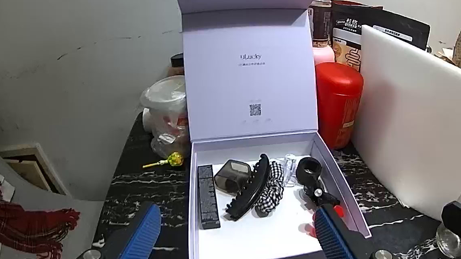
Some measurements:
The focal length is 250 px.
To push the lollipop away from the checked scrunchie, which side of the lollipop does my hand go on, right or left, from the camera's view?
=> Right.
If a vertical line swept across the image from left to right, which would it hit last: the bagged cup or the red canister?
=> The red canister.
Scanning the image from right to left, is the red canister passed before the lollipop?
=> Yes.
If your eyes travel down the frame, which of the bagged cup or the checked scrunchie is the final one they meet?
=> The checked scrunchie.
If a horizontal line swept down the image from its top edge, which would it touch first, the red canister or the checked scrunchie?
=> The red canister.
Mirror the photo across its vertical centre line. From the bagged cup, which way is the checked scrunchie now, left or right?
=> Left.
